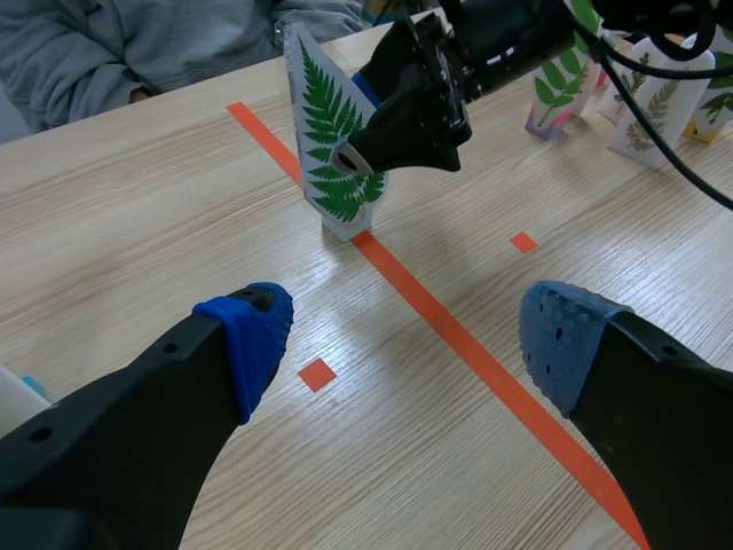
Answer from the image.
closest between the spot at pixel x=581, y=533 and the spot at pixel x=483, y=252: The spot at pixel x=581, y=533.
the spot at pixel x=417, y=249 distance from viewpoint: 393 mm.
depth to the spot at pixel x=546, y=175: 460 mm.
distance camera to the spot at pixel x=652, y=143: 460 mm.
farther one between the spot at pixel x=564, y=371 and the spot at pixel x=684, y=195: The spot at pixel x=684, y=195.
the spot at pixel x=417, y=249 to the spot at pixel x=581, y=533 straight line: 236 mm.
